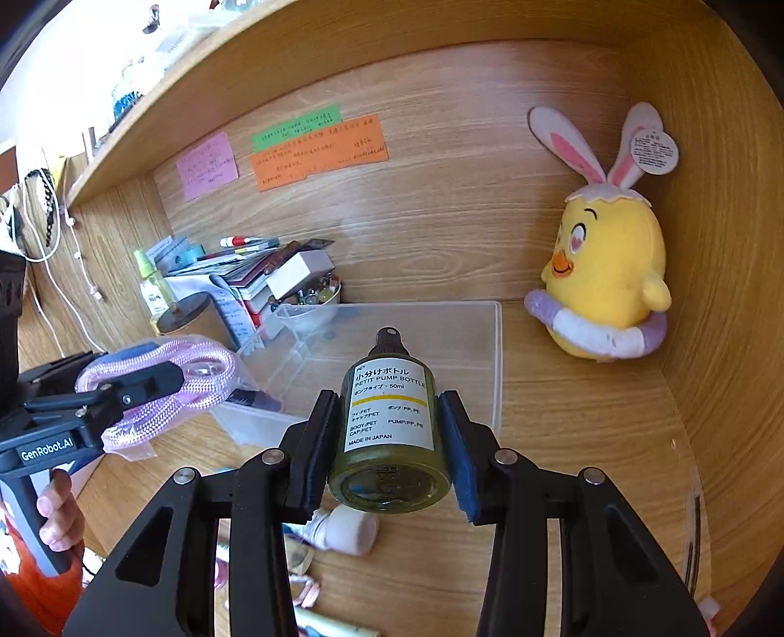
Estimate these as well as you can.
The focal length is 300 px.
[request] If the image were rotated 180 degrees in its own plane, which side of the yellow chick plush would the dark bottle at (390, 465) be on, right or left?
[reply] right
[request] If the yellow chick plush is struck on the side facing away from the dark bottle at (390, 465), which way does it get knocked from the camera's view, right or left?
[reply] left
[request] Suppose scene points in front of the lens get negative z values. Which object's z is the maximum of the two, the dark bottle at (390, 465) or the yellow chick plush?
[reply] the dark bottle
[request] Suppose the image is mirrored top-to-bottom; is the dark bottle at (390, 465) then positioned higher in it than the yellow chick plush?
[reply] yes
